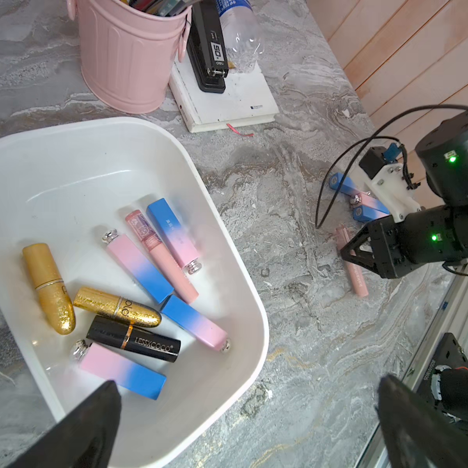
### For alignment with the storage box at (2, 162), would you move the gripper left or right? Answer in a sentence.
From the hand's current position, the storage box at (2, 162) is to the left.

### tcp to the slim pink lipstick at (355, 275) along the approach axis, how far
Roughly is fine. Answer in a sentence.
The fingertips would come level with the slim pink lipstick at (355, 275) after a forward move of 27 cm.

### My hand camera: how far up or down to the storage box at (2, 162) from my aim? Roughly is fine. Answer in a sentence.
To line the gripper up with the storage box at (2, 162) in its own frame, it must move 5 cm up.

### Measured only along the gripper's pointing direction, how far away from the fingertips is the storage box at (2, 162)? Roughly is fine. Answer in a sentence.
Measured along the approach axis, the fingertips are short of the storage box at (2, 162) by 13 cm.

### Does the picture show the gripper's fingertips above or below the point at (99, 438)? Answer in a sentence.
In the picture, the gripper's fingertips are above the point at (99, 438).

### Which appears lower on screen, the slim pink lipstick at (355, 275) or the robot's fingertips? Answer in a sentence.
In the 2D image, the robot's fingertips appear lower than the slim pink lipstick at (355, 275).

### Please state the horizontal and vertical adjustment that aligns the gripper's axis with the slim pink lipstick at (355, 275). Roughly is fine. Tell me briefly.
Shift 16 cm to the right and 14 cm down.

